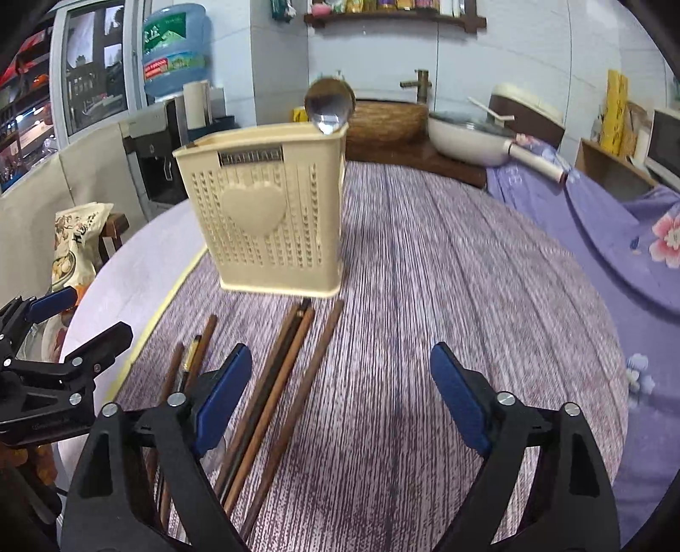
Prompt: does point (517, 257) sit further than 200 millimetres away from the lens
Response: yes

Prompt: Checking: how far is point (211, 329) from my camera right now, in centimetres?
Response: approx. 22.3 centimetres

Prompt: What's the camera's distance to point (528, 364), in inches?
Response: approx. 7.2 inches

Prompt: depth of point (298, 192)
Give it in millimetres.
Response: approx. 186 millimetres

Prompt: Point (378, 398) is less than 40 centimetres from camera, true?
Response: yes

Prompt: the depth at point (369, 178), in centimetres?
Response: approx. 50.2 centimetres

